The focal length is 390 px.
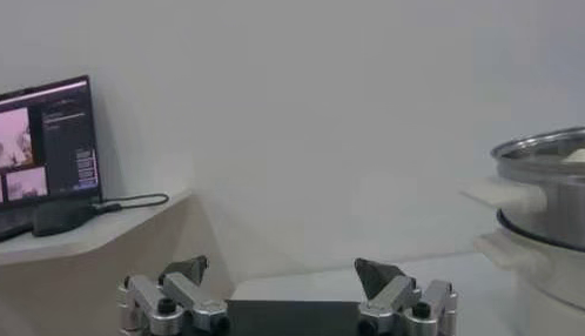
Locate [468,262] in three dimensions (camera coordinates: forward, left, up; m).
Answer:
(0.675, -0.298, -0.161)

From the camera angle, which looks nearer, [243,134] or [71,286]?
[243,134]

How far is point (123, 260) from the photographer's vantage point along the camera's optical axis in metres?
0.823

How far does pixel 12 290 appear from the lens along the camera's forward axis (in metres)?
0.874

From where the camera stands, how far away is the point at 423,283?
0.632 m

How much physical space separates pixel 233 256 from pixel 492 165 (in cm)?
51.6

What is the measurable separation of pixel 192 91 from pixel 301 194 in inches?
11.77

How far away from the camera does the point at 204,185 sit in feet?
2.554

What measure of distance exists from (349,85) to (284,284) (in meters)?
0.387

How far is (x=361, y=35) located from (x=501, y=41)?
23.5 centimetres

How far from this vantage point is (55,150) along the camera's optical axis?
30.24 inches

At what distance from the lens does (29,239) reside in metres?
0.500

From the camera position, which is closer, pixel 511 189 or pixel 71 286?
pixel 511 189

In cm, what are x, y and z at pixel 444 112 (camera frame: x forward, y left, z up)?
(70.2, -26.8, 9.9)

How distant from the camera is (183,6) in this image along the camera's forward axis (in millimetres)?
747

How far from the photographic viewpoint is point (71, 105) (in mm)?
766

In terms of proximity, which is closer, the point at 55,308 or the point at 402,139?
the point at 402,139

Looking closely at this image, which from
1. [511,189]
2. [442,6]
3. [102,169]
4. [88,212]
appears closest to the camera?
[511,189]

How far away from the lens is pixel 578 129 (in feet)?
1.613

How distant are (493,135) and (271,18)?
452 mm

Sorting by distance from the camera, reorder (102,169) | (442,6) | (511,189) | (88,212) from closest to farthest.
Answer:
(511,189) < (88,212) < (442,6) < (102,169)

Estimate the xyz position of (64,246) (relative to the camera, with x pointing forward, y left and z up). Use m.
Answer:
(0.450, 0.278, -0.095)

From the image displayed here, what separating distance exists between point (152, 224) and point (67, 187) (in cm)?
18.6
